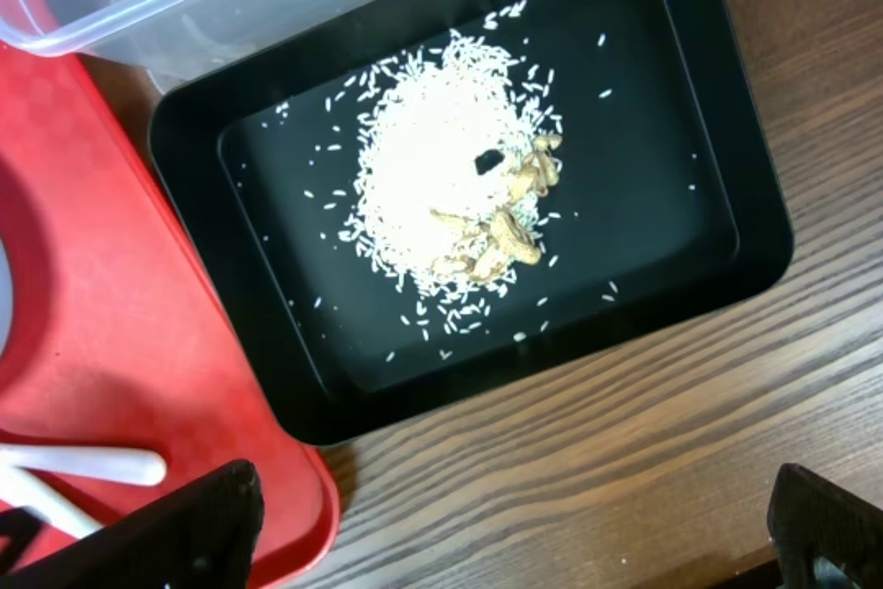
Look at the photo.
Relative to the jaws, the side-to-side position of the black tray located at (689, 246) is 9.2 cm to the right.
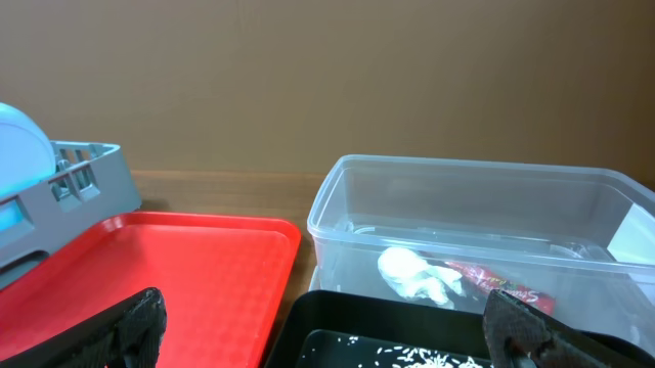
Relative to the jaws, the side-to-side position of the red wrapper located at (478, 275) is 12.4 cm to the right.
